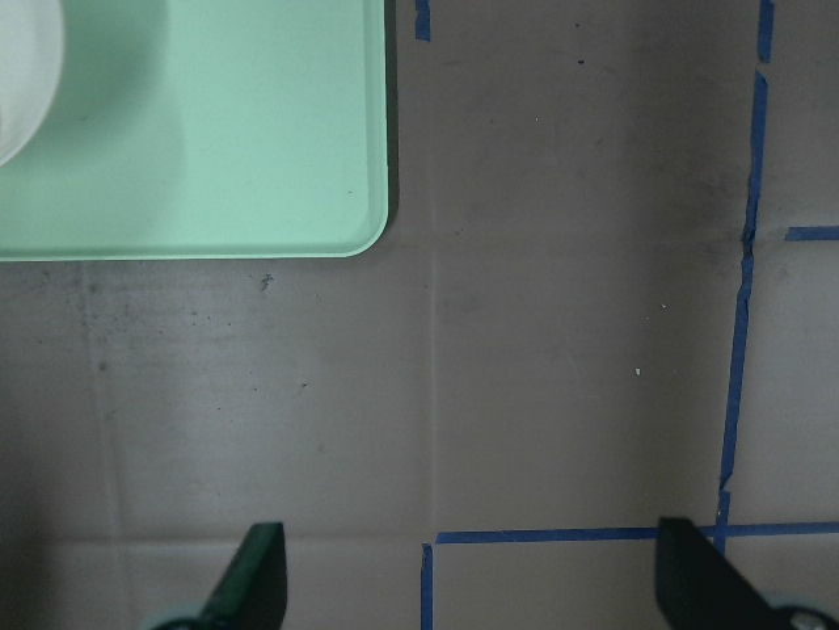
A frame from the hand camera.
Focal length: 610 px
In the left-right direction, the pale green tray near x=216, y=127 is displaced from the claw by 6.1 inches to the left.
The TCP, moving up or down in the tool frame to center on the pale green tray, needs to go 6.3 inches up.
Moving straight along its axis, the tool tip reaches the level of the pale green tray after 10.6 inches.
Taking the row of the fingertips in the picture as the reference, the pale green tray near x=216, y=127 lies above it.
